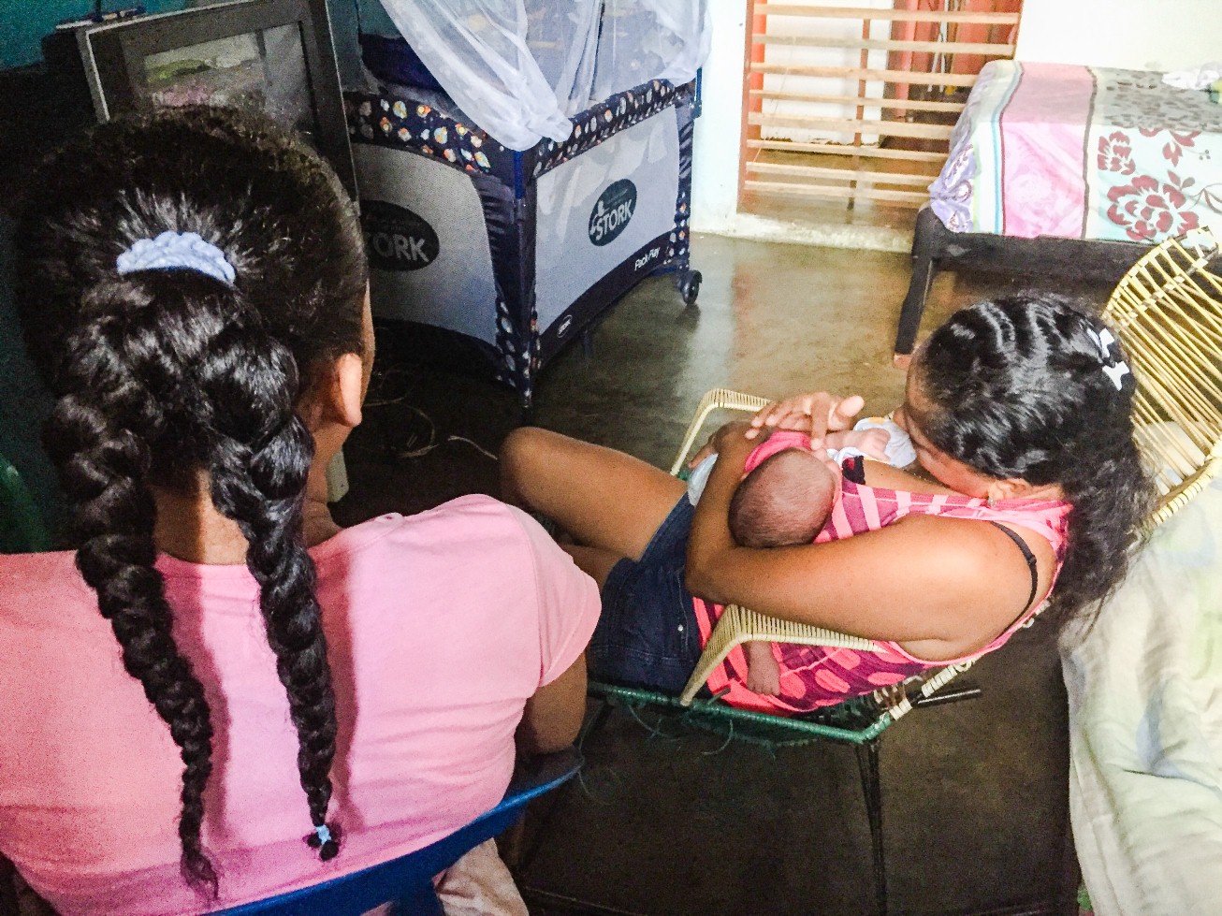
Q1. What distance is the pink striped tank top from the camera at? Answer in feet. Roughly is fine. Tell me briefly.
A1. Estimated at 4 ft.

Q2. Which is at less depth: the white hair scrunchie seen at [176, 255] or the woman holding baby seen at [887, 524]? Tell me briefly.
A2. Closer: the white hair scrunchie

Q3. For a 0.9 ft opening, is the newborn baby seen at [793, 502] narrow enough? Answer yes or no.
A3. Yes.

